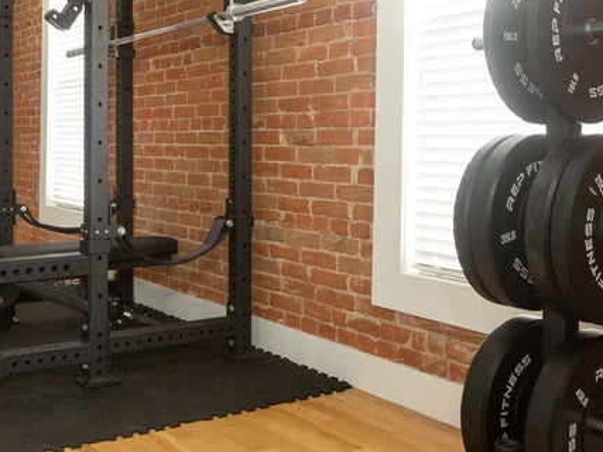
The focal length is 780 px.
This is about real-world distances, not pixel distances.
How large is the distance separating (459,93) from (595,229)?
112 centimetres

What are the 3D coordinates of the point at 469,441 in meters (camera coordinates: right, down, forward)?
(0.40, 0.53, 2.13)

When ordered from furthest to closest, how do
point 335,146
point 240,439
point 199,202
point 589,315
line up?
point 199,202
point 335,146
point 240,439
point 589,315

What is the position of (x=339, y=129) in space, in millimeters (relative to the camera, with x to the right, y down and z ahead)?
(156, -422, 3443)

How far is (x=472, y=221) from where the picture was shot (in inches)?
81.7

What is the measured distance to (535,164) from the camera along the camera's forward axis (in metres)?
2.16

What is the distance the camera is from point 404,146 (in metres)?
3.15

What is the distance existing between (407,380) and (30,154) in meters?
4.40

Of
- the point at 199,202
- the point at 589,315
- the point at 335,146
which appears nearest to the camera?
the point at 589,315

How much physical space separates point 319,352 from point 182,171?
1.40 meters

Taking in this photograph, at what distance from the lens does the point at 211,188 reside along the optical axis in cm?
422

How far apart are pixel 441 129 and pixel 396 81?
0.27 meters

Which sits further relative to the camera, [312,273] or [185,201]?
[185,201]

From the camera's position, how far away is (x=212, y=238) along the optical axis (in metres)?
3.58

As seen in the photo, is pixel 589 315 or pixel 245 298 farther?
pixel 245 298

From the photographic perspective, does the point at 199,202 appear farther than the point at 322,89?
Yes

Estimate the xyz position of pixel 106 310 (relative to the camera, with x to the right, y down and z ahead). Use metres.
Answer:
(-0.80, 0.35, 3.19)

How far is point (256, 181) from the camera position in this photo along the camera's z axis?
3939mm

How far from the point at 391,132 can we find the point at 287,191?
2.40 ft

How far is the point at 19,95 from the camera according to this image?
6.70m

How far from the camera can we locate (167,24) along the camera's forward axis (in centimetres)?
453

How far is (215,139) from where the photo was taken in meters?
4.17

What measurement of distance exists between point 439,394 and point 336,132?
1.14m
